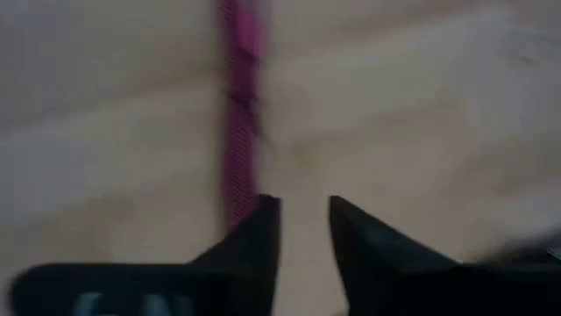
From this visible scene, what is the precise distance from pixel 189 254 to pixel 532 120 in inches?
9.92

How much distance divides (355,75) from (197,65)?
0.087 m

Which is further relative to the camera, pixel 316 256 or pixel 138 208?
pixel 316 256

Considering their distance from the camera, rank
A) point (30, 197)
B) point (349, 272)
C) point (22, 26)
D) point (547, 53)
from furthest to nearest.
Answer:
point (547, 53) → point (30, 197) → point (22, 26) → point (349, 272)

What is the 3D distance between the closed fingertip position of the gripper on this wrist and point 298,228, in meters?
0.085

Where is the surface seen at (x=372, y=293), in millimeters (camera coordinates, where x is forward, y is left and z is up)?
(68, -22, -32)

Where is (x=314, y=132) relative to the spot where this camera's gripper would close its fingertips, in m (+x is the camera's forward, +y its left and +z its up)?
(0.060, -0.009, 0.036)

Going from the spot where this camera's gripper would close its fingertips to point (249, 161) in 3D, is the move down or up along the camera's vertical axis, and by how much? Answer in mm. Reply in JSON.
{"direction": "up", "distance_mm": 19}

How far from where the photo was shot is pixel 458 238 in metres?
0.223

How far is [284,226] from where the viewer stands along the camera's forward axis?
0.188 meters

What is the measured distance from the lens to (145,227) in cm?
16.9

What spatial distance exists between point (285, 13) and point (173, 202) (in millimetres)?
122

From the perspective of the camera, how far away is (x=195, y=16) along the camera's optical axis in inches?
5.40

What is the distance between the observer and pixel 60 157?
0.147m

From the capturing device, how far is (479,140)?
195mm

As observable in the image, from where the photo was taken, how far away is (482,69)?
177mm

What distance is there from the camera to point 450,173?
200mm

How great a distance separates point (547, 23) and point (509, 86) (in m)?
0.040

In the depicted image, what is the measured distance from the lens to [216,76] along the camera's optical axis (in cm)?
14.8

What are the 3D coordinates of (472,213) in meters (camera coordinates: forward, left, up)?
(0.217, -0.146, -0.040)

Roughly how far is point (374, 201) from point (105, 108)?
0.560 ft

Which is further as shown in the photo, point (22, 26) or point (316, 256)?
point (316, 256)

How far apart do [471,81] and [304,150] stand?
115 millimetres

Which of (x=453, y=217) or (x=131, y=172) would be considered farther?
(x=453, y=217)

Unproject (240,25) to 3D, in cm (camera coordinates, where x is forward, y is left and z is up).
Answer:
(14.2, 2.1, 6.8)

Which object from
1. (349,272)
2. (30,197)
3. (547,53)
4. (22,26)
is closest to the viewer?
(349,272)

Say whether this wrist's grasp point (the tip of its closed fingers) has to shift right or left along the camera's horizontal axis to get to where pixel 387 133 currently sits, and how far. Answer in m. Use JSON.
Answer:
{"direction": "right", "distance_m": 0.056}
